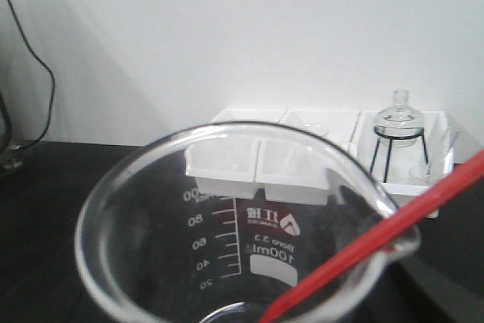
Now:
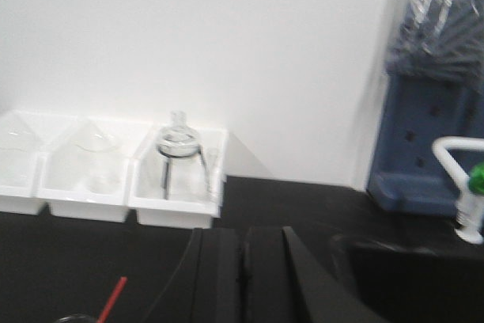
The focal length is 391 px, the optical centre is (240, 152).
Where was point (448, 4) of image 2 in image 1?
out of view
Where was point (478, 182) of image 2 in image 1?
out of view
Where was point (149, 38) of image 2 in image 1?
[355, 21]
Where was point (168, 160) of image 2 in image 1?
[387, 141]
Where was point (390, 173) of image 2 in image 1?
out of view
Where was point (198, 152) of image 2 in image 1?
[420, 132]
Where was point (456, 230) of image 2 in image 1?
out of view
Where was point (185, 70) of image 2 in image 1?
[394, 49]
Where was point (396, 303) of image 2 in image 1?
out of view
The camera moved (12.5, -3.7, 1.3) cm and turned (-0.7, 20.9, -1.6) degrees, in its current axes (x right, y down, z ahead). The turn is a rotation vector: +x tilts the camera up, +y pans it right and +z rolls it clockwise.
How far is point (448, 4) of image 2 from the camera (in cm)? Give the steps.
In image 1: out of view, so can't triangulate
Estimated depth: about 65.5 cm
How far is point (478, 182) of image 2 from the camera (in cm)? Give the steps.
In image 1: out of view, so can't triangulate
Estimated depth: about 49.9 cm
